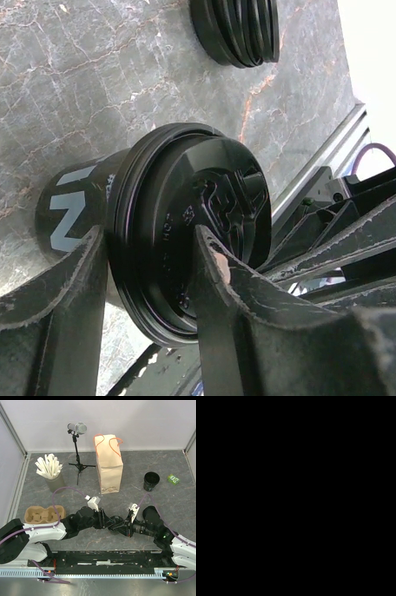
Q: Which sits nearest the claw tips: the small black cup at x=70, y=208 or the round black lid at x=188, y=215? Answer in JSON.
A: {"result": "round black lid"}
